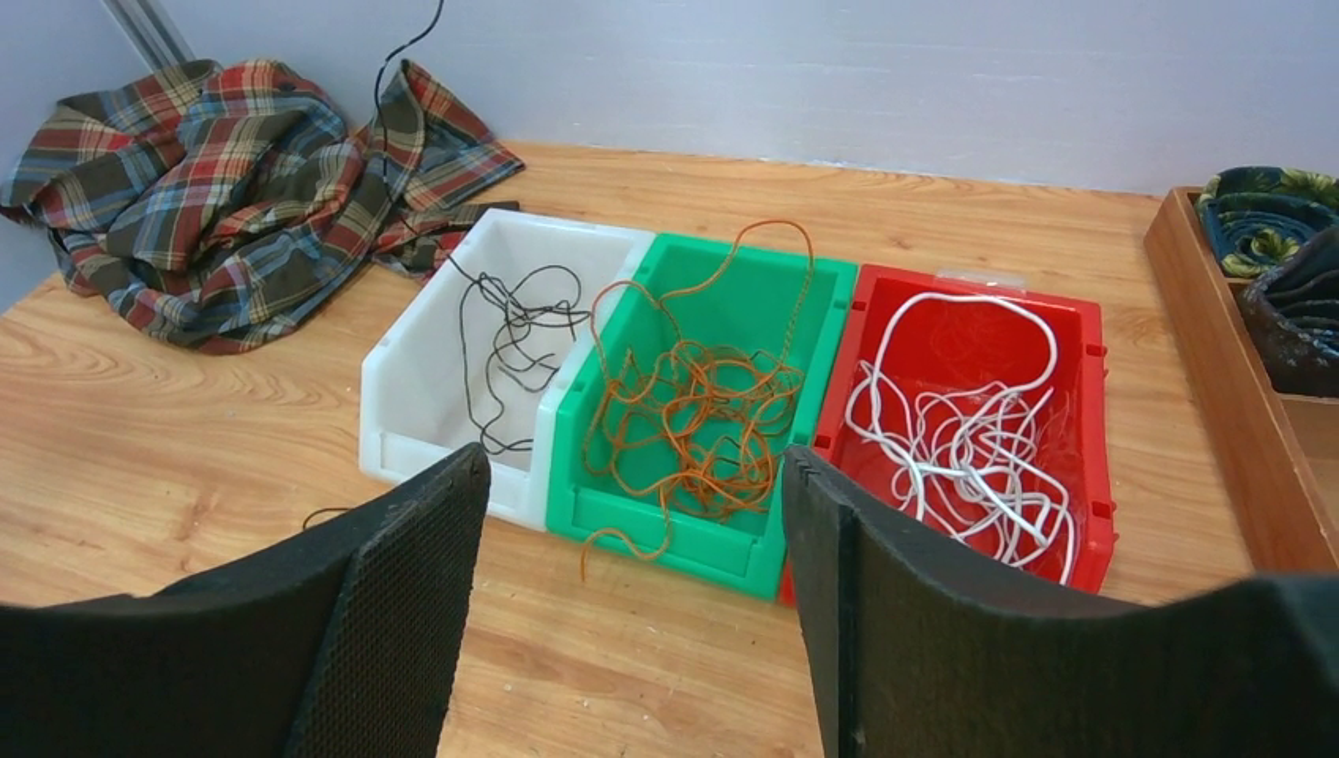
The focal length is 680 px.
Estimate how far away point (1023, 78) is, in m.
0.470
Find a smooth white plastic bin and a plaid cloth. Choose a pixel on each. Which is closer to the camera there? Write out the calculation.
Smooth white plastic bin: at (416, 427), depth ≈ 40.9 cm
Plaid cloth: at (207, 193), depth ≈ 54.6 cm
Compare the depths: 40.9 < 54.6
Closer to the camera: smooth white plastic bin
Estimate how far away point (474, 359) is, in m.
0.451
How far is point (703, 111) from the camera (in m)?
0.567
